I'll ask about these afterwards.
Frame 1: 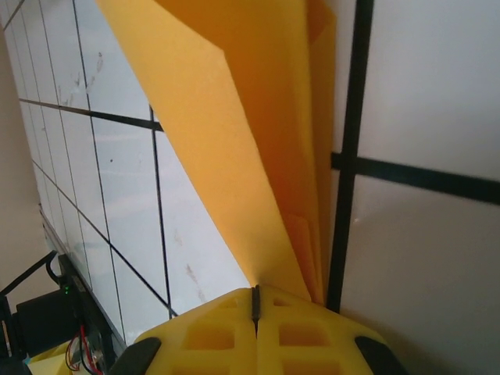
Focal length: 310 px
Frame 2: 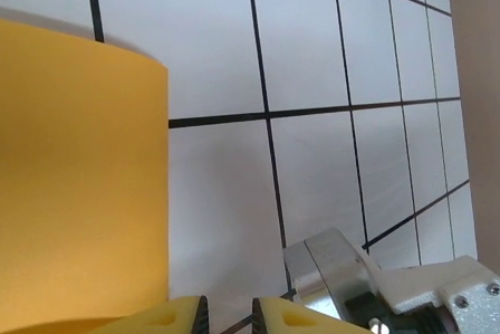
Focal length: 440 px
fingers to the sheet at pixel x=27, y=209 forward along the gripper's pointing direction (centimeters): 5.1
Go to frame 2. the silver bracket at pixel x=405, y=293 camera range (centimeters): 12.6
